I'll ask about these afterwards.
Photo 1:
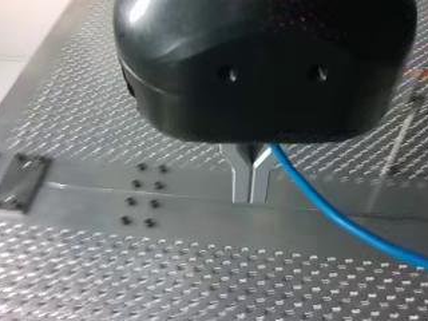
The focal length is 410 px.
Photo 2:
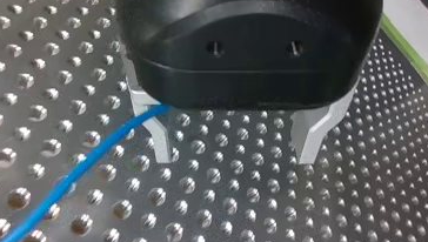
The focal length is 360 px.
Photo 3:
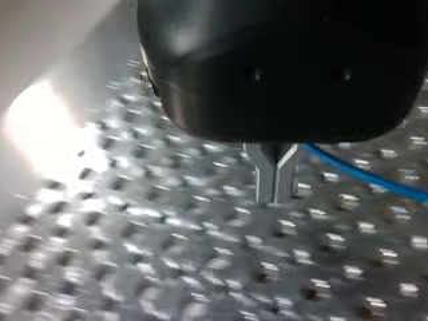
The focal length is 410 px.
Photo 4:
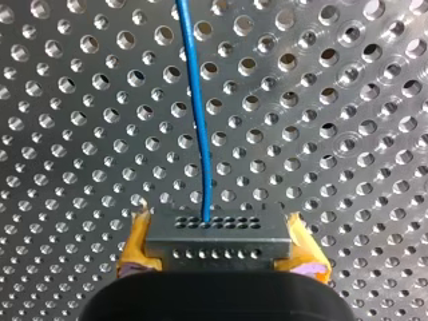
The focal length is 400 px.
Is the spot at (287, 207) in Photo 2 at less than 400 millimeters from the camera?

Yes.

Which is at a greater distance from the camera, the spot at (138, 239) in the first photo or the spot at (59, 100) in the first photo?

spot at (59, 100) in the first photo

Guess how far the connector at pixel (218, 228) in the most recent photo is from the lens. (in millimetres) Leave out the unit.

126

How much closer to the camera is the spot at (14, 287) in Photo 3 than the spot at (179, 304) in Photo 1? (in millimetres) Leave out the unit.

260

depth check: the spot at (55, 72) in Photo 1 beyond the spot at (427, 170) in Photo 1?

Yes.

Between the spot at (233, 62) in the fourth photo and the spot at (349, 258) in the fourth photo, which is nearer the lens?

spot at (233, 62) in the fourth photo

